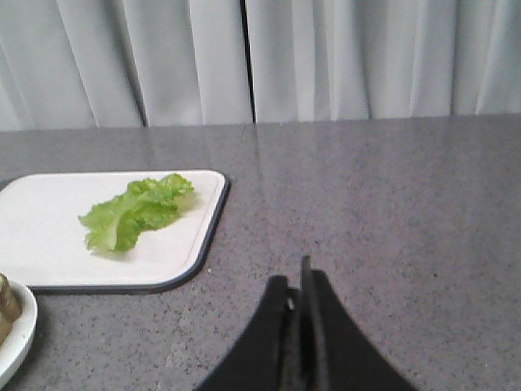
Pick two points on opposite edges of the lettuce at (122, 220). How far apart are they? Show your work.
Real size ~ 13.8 cm
Edge pixels: (86, 243), (188, 180)
Apparent size = sqrt((188 - 86)**2 + (243 - 180)**2) = 120 px
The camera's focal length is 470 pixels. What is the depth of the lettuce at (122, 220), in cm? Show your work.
Depth = focal length * real size / apparent size = 470 * 13.8 / 120 = 54.0 cm
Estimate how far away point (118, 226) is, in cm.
52.0
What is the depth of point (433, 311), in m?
0.419
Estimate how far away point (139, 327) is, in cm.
42.2
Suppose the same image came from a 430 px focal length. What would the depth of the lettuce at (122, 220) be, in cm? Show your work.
Depth = focal length * real size / apparent size = 430 * 13.8 / 120 = 49.5 cm
